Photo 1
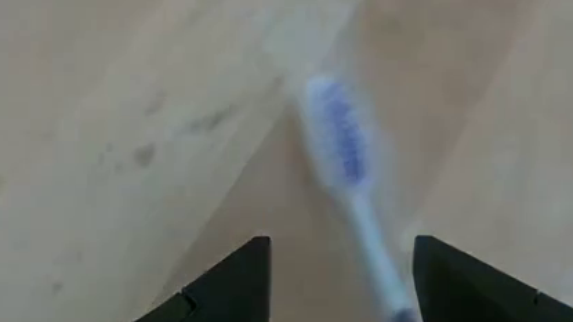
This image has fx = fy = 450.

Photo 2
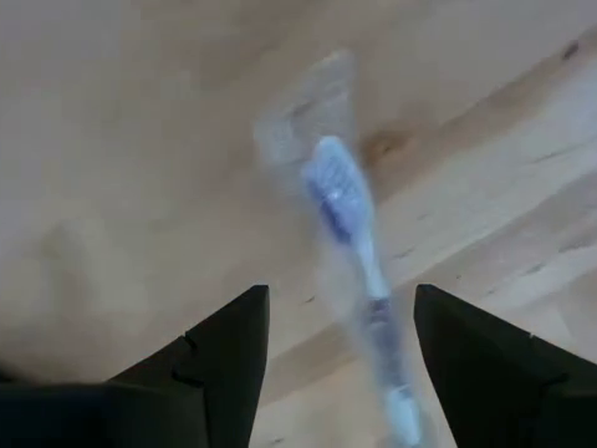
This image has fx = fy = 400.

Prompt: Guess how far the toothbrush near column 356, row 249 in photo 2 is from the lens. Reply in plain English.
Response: In camera coordinates, the toothbrush near column 356, row 249 in photo 2 has a depth of 140 millimeters.

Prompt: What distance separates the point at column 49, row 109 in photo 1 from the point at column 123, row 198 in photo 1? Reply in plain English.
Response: The distance of the point at column 49, row 109 in photo 1 from the point at column 123, row 198 in photo 1 is about 29 millimeters.

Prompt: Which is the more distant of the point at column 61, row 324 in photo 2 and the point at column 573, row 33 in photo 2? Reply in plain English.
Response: Between the point at column 61, row 324 in photo 2 and the point at column 573, row 33 in photo 2, the greater distance from the camera belongs to the point at column 61, row 324 in photo 2.

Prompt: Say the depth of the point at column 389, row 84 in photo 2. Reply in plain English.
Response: The camera's distance to the point at column 389, row 84 in photo 2 comes out to 109 millimeters.

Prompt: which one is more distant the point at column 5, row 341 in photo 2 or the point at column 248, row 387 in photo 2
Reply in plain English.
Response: Between the point at column 248, row 387 in photo 2 and the point at column 5, row 341 in photo 2, the one that lies farther from the camera is the point at column 5, row 341 in photo 2.

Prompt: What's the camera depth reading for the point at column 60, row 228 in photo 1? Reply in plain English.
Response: The z-distance from the camera to the point at column 60, row 228 in photo 1 is 109 millimeters.

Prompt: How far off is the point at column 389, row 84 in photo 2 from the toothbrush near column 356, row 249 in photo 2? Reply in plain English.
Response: distance from the toothbrush near column 356, row 249 in photo 2 to the point at column 389, row 84 in photo 2 is roughly 56 millimeters

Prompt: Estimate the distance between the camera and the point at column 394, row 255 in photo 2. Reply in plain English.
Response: The camera's distance to the point at column 394, row 255 in photo 2 comes out to 145 millimeters.

